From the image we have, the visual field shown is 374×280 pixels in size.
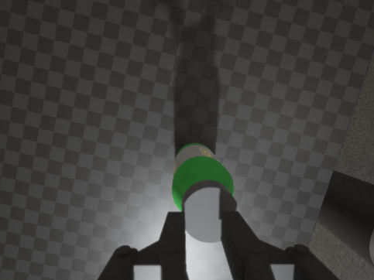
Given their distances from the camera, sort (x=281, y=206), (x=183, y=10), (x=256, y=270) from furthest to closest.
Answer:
(x=281, y=206) → (x=183, y=10) → (x=256, y=270)

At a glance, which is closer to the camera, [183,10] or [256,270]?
[256,270]

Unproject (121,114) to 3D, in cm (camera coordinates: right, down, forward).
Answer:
(-6.8, -2.6, 23.0)

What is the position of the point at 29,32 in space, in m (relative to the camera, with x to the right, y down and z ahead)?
(-0.155, -0.105, 0.218)

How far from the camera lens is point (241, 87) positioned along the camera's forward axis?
0.230 m

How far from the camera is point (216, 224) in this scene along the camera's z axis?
4.48 inches

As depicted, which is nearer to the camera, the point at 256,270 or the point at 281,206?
the point at 256,270

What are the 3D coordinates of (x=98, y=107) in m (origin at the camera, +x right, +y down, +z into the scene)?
(-0.092, -0.034, 0.228)

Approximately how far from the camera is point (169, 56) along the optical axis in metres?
0.224

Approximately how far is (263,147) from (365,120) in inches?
24.42

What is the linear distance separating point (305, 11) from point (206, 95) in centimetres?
12.8

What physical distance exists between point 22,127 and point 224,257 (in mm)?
260

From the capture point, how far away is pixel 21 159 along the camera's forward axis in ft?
0.761

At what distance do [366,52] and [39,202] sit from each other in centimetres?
37.9

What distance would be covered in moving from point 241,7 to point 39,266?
35.1 centimetres

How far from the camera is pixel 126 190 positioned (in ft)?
0.785

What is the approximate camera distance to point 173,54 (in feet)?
0.736

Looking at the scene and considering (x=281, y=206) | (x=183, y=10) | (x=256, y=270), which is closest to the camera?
(x=256, y=270)

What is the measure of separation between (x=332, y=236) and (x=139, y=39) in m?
0.774

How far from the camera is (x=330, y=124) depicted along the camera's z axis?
0.779ft

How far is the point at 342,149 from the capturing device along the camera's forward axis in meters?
0.720

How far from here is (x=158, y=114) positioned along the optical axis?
9.09 inches
